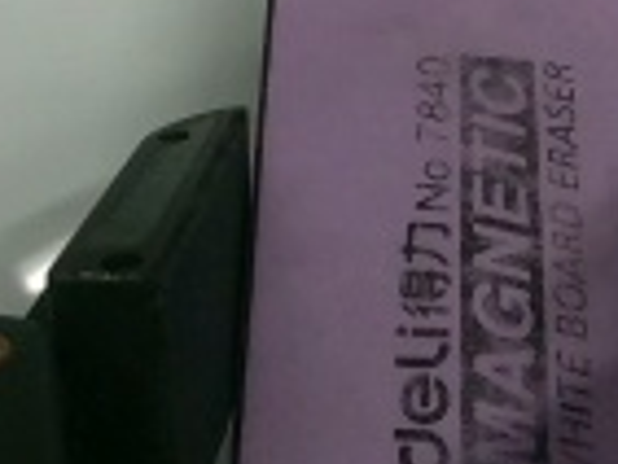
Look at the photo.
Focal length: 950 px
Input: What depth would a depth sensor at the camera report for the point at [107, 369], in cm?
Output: Roughly 7.2 centimeters
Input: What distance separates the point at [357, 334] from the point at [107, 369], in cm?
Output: Roughly 2.3 centimeters
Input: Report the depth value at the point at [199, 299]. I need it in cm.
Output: Roughly 7.9 centimeters
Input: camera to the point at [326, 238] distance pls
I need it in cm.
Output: Roughly 8.8 centimeters
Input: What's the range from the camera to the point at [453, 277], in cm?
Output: Roughly 8.6 centimeters
